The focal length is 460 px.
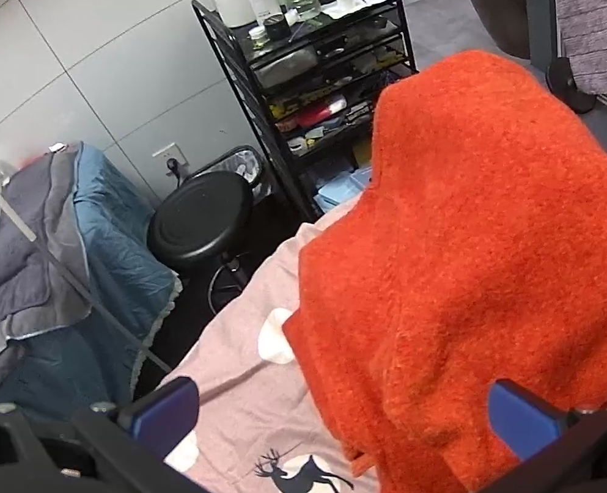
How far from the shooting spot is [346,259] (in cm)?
30.9

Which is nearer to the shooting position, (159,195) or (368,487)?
(368,487)

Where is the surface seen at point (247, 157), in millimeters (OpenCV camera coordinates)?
(-182, -286, 1428)

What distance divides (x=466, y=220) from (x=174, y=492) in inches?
7.85

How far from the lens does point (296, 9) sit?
81.0cm

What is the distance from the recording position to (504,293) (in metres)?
0.201

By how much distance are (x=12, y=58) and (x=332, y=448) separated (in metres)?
1.287

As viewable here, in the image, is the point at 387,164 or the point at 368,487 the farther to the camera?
the point at 368,487

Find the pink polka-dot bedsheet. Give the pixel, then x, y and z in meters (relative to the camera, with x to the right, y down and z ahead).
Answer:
(238,366), at (-0.077, 0.139, 0.513)

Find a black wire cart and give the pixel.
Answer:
(313, 62)

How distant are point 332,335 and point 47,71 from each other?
1246mm

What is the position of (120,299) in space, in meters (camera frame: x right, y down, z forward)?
(-0.402, 0.110, 0.933)

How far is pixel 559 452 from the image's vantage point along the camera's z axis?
0.224 feet

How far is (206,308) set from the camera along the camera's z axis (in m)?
1.311

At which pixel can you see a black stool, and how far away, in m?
[202, 214], 1.162 m

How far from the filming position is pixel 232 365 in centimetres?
52.0

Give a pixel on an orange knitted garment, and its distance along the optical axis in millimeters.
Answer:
(483, 258), 207 millimeters

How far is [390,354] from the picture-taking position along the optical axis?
0.692 ft

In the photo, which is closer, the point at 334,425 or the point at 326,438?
the point at 334,425

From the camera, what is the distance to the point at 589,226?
0.192 metres

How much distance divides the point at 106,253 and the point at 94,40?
0.655 meters
